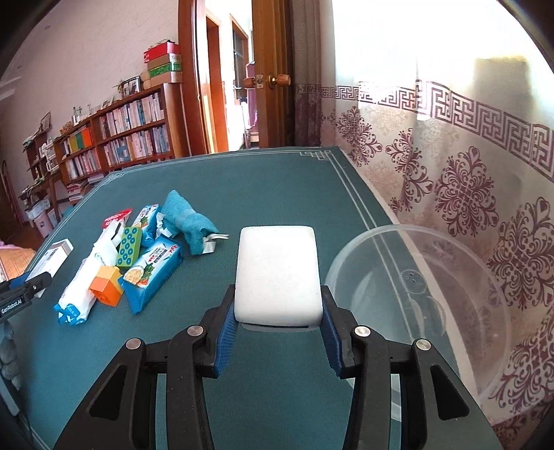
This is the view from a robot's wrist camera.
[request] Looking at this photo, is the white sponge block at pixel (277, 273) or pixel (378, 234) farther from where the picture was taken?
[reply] pixel (378, 234)
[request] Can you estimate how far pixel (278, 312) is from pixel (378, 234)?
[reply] around 17.7cm
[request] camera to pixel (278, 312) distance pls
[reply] around 9.7cm
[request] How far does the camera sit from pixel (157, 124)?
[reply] around 118.4cm
